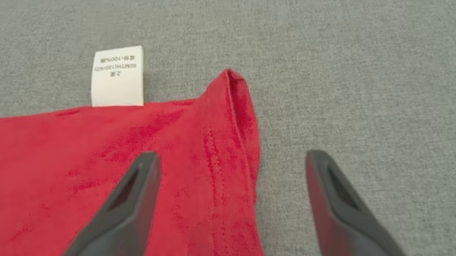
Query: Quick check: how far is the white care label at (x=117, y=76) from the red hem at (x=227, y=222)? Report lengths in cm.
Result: 9.8 centimetres.
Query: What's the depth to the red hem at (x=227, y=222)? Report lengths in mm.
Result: 139 millimetres.
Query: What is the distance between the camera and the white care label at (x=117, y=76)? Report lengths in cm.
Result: 18.9 centimetres.
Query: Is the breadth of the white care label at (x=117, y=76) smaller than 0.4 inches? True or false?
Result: False.
